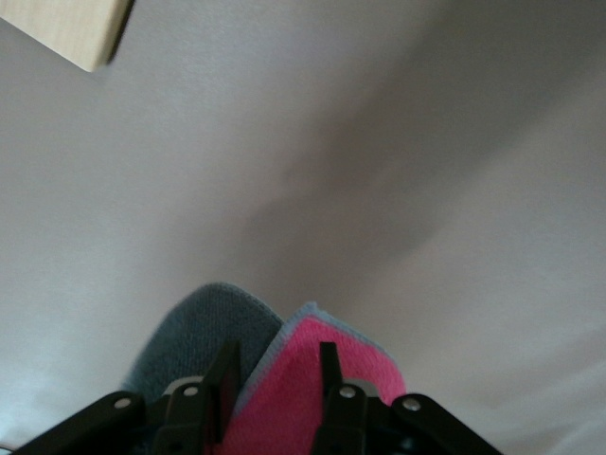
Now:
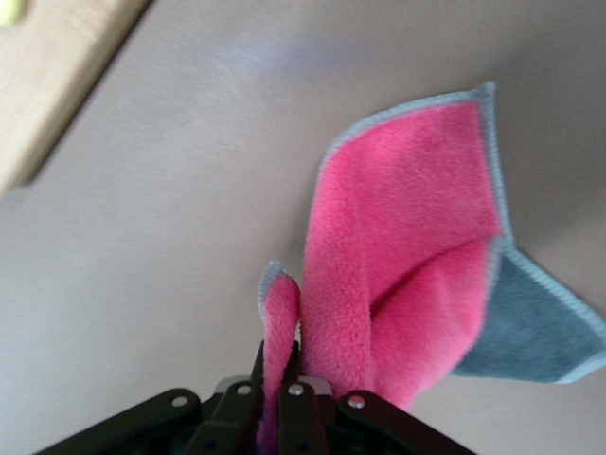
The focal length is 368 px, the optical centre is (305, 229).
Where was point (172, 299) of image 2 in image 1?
[238, 146]
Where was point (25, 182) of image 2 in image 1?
[108, 59]
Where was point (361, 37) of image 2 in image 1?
out of view
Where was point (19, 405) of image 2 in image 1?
[133, 264]
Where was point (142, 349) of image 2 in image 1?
[219, 197]
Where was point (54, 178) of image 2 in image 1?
[129, 52]
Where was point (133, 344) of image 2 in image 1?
[211, 194]
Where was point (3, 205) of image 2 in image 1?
[94, 86]
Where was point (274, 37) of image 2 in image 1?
out of view
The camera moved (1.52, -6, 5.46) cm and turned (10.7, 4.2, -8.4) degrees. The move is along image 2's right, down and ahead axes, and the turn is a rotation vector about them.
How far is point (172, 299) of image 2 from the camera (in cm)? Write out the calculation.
Same point in image 1: (238, 146)
Lens distortion: small
With the camera's turn undone = (238, 146) rotated by (-10.7, -4.2, 8.4) degrees = (220, 204)
Parallax in y = 204 - 299 = -95 px
Pixels from centre = 204 - 229 = -25 px
Depth = (focal length * move down - pixels from centre * move ahead) / parallax = (368 * (-6) - (-25) * 5.46) / (-95) = (-2208 - (-136.5)) / (-95) = -2071.5 / (-95) = 21.8 cm
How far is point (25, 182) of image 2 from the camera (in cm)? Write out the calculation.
Same point in image 1: (108, 59)
Lens distortion: small
With the camera's turn undone = (108, 59) rotated by (-10.7, -4.2, 8.4) degrees = (110, 104)
Parallax in x = 110 - 25 = 85 px
Pixels from centre = 110 - 305 = -195 px
Depth = (focal length * move right - pixels from centre * move ahead) / parallax = (368 * 1.52 - (-195) * 5.46) / 85 = (559.36 - (-1064.7)) / 85 = 1624.06 / 85 = 19.1 cm
